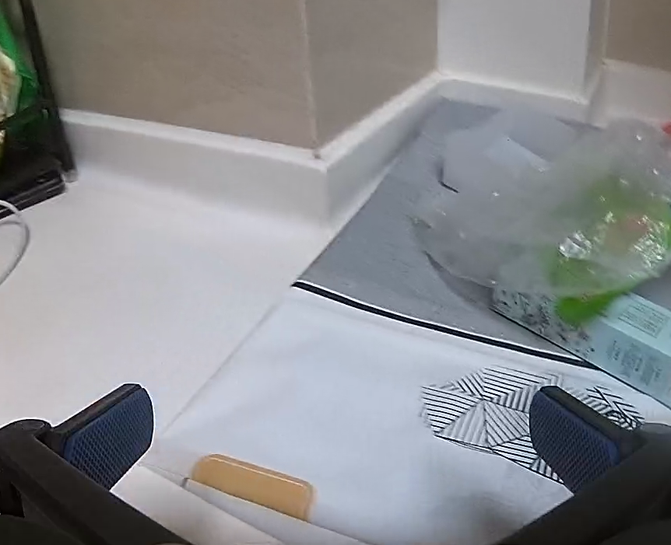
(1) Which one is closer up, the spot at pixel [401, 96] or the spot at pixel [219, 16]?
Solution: The spot at pixel [219, 16].
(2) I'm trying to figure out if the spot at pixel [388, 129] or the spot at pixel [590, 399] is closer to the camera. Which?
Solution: The spot at pixel [590, 399].
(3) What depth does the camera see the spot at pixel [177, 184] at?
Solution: Approximately 18.9 inches.
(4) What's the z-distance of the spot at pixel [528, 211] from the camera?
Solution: Approximately 11.7 inches.
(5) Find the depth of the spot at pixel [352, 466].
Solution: Approximately 9.7 inches.
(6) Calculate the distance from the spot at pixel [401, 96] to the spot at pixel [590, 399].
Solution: Approximately 12.5 inches.
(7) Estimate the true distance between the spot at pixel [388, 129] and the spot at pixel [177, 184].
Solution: Approximately 7.3 inches.
